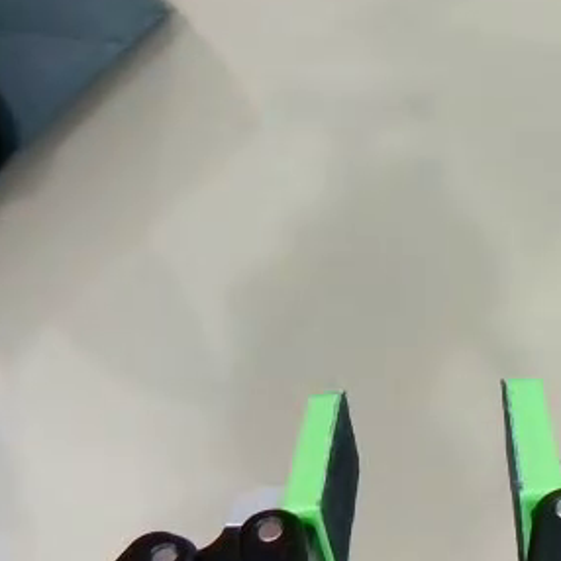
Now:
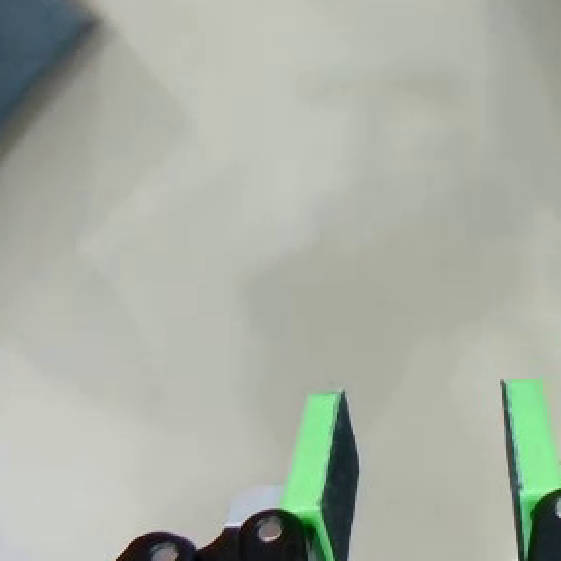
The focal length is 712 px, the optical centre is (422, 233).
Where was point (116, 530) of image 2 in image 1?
[147, 516]
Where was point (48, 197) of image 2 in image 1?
[106, 180]
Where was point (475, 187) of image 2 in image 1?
[525, 198]
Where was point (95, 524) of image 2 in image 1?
[125, 509]
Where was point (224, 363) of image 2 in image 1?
[272, 354]
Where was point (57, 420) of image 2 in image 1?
[97, 403]
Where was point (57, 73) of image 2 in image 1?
[125, 59]
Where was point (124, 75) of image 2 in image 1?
[193, 67]
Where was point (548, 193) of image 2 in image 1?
out of view
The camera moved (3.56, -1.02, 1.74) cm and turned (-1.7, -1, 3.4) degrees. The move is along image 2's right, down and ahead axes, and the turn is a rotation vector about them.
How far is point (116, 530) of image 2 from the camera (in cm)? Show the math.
Match in image 1: (147, 516)
Lens distortion: too large to triangulate
Depth by eye ~ 38.5 cm
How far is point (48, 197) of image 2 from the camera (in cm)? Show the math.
Match in image 1: (106, 180)
Lens distortion: too large to triangulate
Depth by eye ~ 36.2 cm
